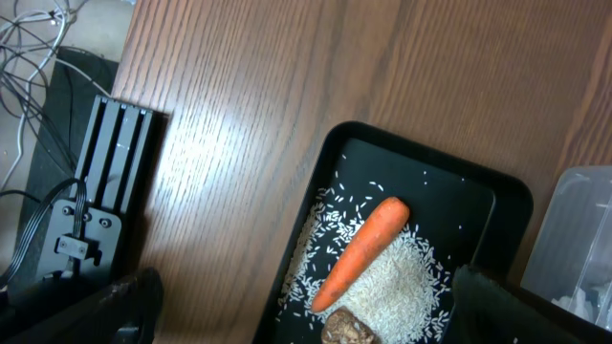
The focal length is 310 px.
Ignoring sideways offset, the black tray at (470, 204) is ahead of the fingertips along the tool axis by eighteen centimetres.
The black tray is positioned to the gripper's right.
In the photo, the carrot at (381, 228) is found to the right of the gripper.
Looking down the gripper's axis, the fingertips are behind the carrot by sixteen centimetres.
